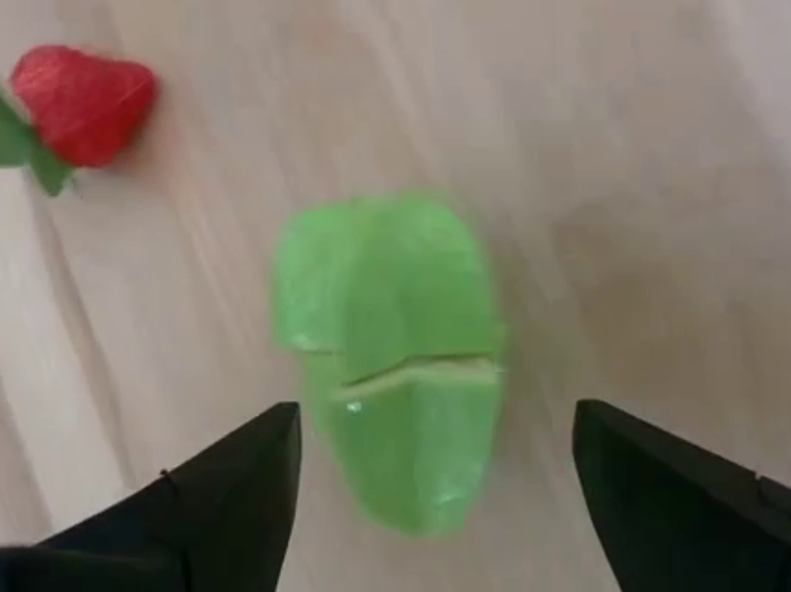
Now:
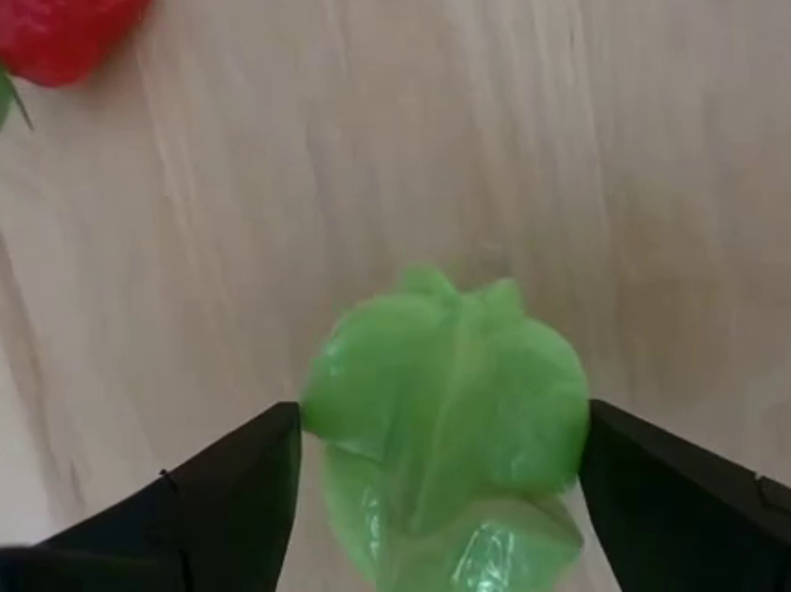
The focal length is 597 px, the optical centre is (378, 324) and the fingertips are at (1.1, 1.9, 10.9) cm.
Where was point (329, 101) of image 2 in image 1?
[293, 133]
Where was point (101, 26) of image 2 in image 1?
[121, 116]
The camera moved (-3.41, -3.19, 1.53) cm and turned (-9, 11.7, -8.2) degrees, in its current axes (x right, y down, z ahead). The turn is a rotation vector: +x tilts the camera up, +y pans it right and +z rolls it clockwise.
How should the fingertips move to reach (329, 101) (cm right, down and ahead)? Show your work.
In image 1: (293, 133)
Lens distortion: small
Without the rotation = (293, 133) rotated by (9, -11.7, 8.2) degrees = (192, -11)
Disparity in x = 192 - 329 = -137 px
Pixels from centre = 192 - 378 = -186 px
Depth = (focal length · move right - pixels from centre · move ahead) / disparity = (597 · (-3.41) - (-186) · 1.53) / (-137) = (-2035.77 - (-284.58)) / (-137) = -1751.19 / (-137) = 12.8 cm
Right of the camera = (x - centre x) · depth / focal length = (329 - 378) · 12.8 / 597 = -1.1 cm
Down from the camera = (y - centre y) · depth / focal length = (101 - 324) · 12.8 / 597 = -4.8 cm
Offset = (right, down, depth) - fingertips = (-1.1, -4.8, 12.8) - (1.1, 1.9, 10.9) = (-2.2, -6.7, 1.9) cm
Would the fingertips close on that exact spot? no
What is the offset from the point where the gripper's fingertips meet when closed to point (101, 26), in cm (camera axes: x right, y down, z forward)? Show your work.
In image 1: (121, 116)
Lens distortion: small
Without the rotation = (121, 116) rotated by (9, -11.7, 8.2) degrees = (-21, -83)
Disparity in x = -21 - 101 = -122 px
Pixels from centre = -21 - 378 = -399 px
Depth = (focal length · move right - pixels from centre · move ahead) / disparity = (597 · (-3.41) - (-399) · 1.53) / (-122) = (-2035.77 - (-610.47)) / (-122) = -1425.3 / (-122) = 11.7 cm
Right of the camera = (x - centre x) · depth / focal length = (101 - 378) · 11.7 / 597 = -5.4 cm
Down from the camera = (y - centre y) · depth / focal length = (26 - 324) · 11.7 / 597 = -5.8 cm
Offset = (right, down, depth) - fingertips = (-5.4, -5.8, 11.7) - (1.1, 1.9, 10.9) = (-6.5, -7.7, 0.8) cm
Would the fingertips close on that exact spot? no
